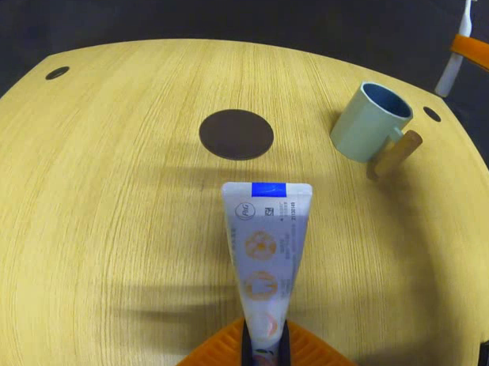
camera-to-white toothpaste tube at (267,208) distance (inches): 3.7
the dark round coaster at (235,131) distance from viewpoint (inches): 10.7
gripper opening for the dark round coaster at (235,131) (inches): 3.3
